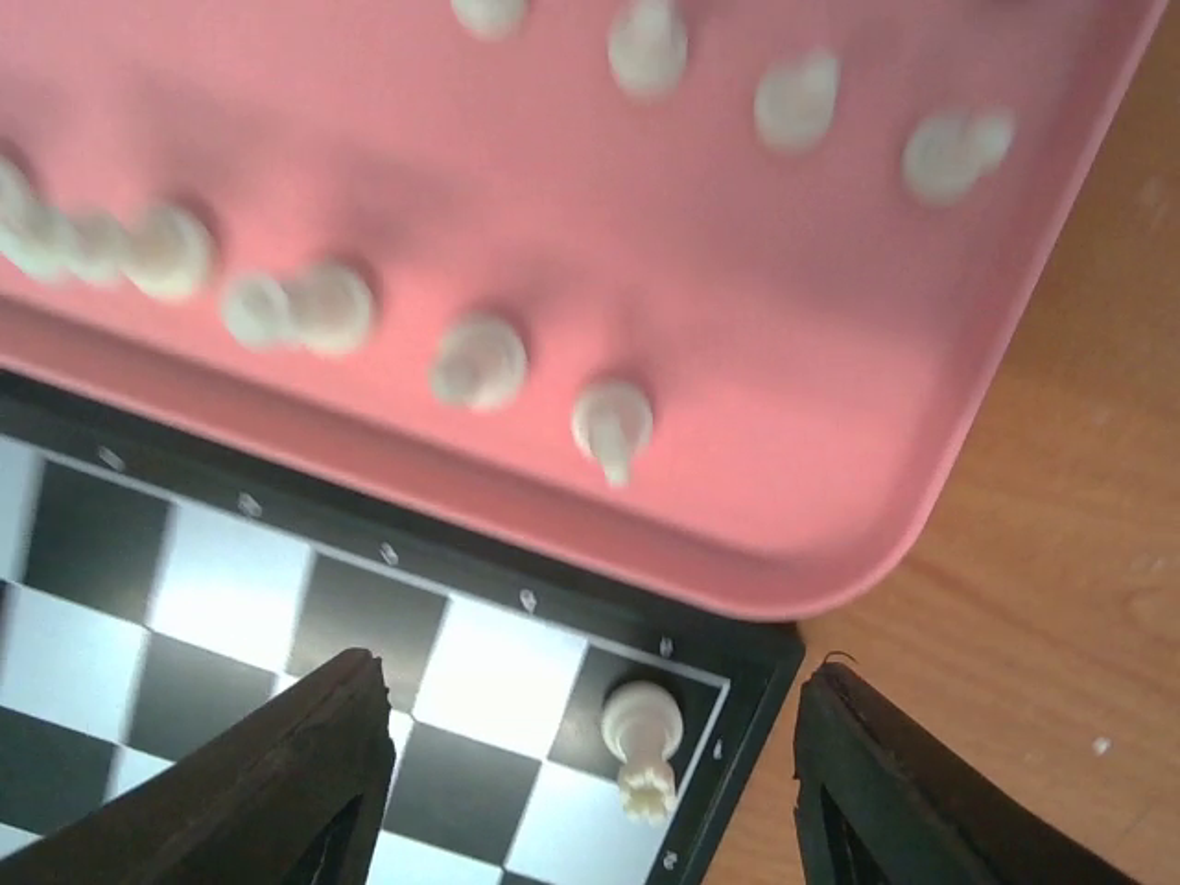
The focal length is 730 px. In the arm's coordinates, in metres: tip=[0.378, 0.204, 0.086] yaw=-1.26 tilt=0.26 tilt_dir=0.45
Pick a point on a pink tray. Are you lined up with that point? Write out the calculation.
Pink tray: pixel (814, 323)
Going straight down, the gripper lands at: (611, 541)
Offset right in the picture: about 0.043 m
Offset up in the picture: about 0.047 m
Picture right, in the arm's axes = (cos(yaw), sin(yaw)) = (cos(-1.26), sin(-1.26)) = (0.306, -0.952)
Picture up, in the arm's axes = (-sin(yaw), cos(yaw)) = (0.952, 0.306)
Move = offset right * picture right + offset up * picture up = 0.043 * (0.306, -0.952) + 0.047 * (0.952, 0.306) = (0.058, -0.027) m
New position = tip + move = (0.378, 0.204) + (0.058, -0.027) = (0.436, 0.177) m
Length of the move = sqrt(0.058^2 + (-0.027)^2) = 0.064 m
Lined up (within 0.02 m)? 0.064 >= 0.02, so no
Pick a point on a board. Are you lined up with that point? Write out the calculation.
Board: pixel (187, 576)
Going straight down, the gripper lands at: (611, 541)
Offset right in the picture: about -0.094 m
Offset up in the picture: about -0.009 m
Picture right, in the arm's axes = (cos(yaw), sin(yaw)) = (cos(-1.26), sin(-1.26)) = (0.306, -0.952)
Picture up, in the arm's axes = (-sin(yaw), cos(yaw)) = (0.952, 0.306)
Move = offset right * picture right + offset up * picture up = -0.094 * (0.306, -0.952) + (-0.009) * (0.952, 0.306) = (-0.037, 0.087) m
New position = tip + move = (0.378, 0.204) + (-0.037, 0.087) = (0.341, 0.291) m
Length of the move = sqrt((-0.037)^2 + 0.087^2) = 0.095 m
Lined up (within 0.02 m)? 0.095 >= 0.02, so no
